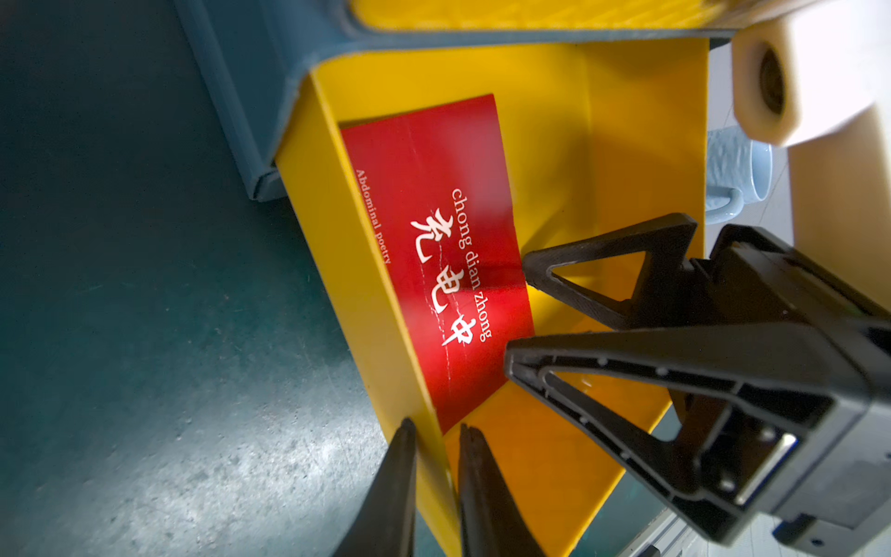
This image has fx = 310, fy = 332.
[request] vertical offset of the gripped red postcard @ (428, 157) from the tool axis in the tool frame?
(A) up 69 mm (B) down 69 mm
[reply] A
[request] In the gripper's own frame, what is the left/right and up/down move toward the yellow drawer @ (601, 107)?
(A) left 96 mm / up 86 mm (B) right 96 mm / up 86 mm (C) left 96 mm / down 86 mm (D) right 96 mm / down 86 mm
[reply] B
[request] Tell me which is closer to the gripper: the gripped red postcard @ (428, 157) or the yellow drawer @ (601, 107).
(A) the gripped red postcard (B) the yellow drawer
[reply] A
